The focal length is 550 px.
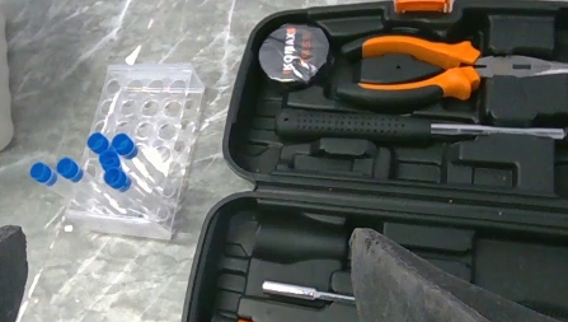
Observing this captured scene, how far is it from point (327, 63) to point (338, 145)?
0.067 meters

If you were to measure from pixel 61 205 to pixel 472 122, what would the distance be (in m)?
0.318

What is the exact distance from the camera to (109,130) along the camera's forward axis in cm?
45.1

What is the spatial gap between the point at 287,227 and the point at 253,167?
5.4cm

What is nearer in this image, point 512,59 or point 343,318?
point 343,318

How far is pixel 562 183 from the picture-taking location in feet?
1.159

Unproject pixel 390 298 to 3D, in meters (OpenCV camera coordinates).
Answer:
(0.022, 0.029, 0.118)

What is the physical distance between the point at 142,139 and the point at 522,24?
0.286 meters

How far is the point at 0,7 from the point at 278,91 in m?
0.342

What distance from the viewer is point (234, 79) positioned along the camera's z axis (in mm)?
454

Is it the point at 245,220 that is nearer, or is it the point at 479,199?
the point at 479,199

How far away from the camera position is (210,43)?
47.5cm

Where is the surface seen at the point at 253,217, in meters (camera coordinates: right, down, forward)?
(-0.023, 0.039, 0.387)

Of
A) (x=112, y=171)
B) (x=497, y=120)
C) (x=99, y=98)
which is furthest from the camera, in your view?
(x=99, y=98)

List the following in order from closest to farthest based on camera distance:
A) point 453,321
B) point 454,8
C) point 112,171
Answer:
1. point 453,321
2. point 112,171
3. point 454,8

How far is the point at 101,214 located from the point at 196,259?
8.9 centimetres

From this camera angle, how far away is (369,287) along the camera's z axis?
13.3 centimetres

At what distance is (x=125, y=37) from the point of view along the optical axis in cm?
49.8

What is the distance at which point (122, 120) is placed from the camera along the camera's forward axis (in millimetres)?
455

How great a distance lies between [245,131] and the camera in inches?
16.24

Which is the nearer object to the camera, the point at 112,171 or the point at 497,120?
the point at 112,171

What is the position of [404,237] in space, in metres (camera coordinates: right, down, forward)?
(0.073, 0.047, 0.352)

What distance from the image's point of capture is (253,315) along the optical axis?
347mm
